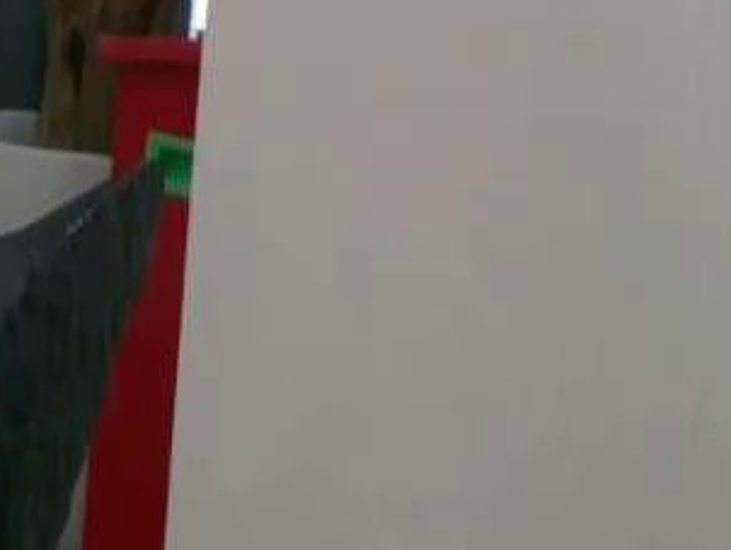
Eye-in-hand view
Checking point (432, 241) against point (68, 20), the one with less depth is point (432, 241).
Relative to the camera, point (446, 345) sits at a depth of 49.7 cm.
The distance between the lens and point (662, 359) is 45.3 cm.
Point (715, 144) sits 43.4 cm from the camera.
